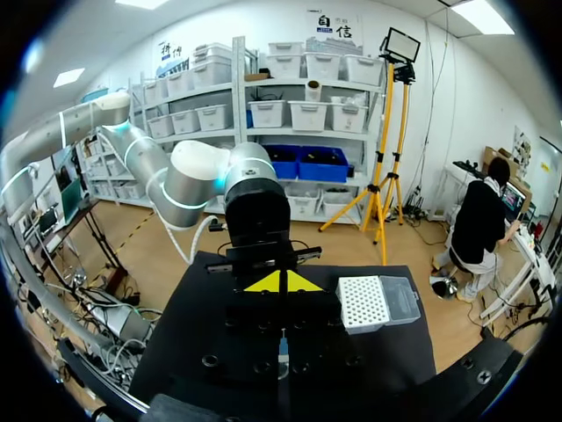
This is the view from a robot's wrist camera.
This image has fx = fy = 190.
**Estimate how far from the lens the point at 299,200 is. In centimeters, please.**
170.4 centimeters

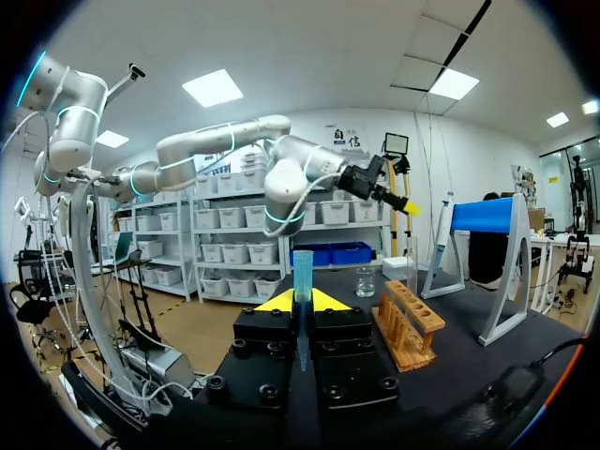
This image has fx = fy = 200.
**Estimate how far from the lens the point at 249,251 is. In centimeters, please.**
212.0 centimeters

